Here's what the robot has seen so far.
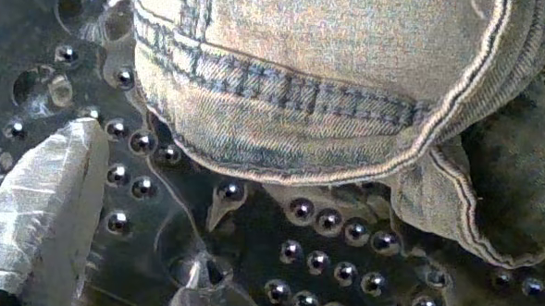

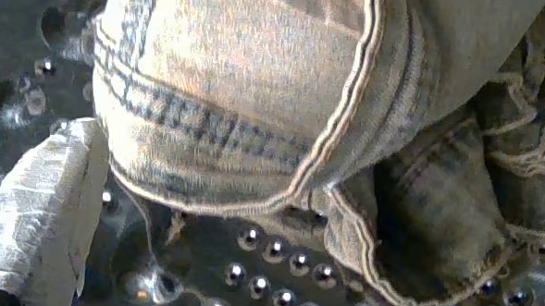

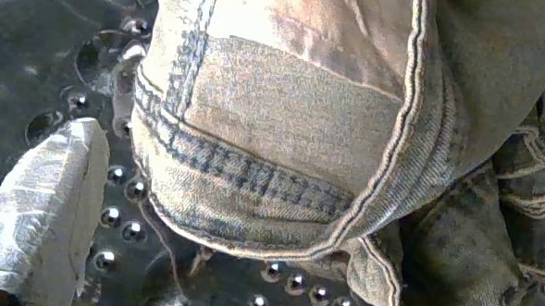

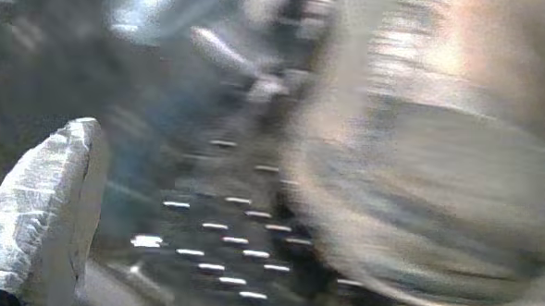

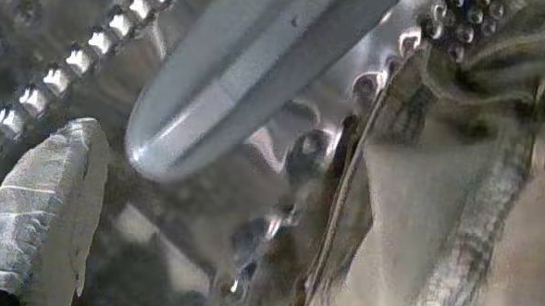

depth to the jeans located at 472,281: 6.0 inches
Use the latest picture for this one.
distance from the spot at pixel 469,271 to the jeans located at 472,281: 0.1 inches
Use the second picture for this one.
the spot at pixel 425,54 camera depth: 5.3 inches
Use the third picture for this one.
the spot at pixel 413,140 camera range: 5.5 inches
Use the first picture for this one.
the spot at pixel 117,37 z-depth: 9.1 inches
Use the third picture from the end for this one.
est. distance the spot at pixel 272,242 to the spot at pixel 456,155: 2.0 inches
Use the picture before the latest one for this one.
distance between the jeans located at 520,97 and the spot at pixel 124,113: 6.6 inches
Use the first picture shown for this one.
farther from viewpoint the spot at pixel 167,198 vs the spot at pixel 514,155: the spot at pixel 167,198
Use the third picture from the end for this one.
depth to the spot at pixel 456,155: 5.7 inches
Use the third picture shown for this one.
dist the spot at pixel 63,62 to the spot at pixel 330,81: 6.1 inches
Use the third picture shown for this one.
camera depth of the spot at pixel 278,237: 5.9 inches
